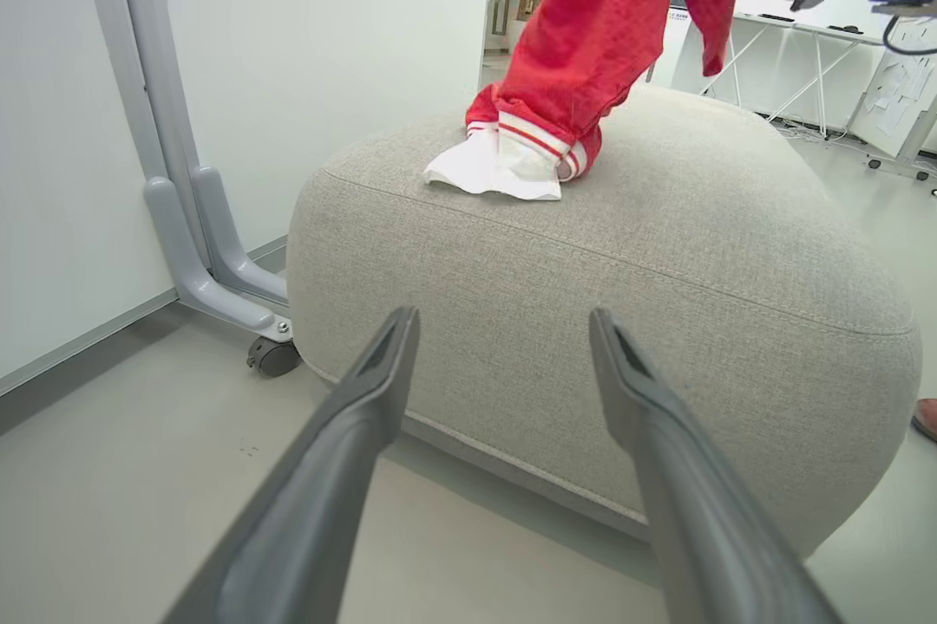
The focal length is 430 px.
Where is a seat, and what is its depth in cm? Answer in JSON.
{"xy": [631, 260], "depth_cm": 30.3}
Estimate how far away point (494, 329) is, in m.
0.331
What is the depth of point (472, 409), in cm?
37.9
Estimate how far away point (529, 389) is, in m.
0.340
